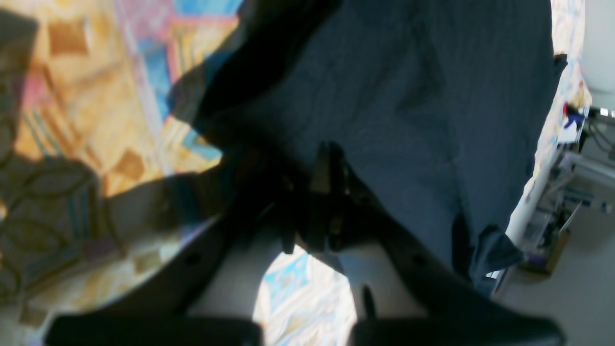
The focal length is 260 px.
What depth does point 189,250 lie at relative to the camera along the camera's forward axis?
0.065m

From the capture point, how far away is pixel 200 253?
0.064 meters

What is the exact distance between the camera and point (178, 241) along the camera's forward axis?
101 mm

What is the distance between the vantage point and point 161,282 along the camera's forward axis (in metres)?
0.056

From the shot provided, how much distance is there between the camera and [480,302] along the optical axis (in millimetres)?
54
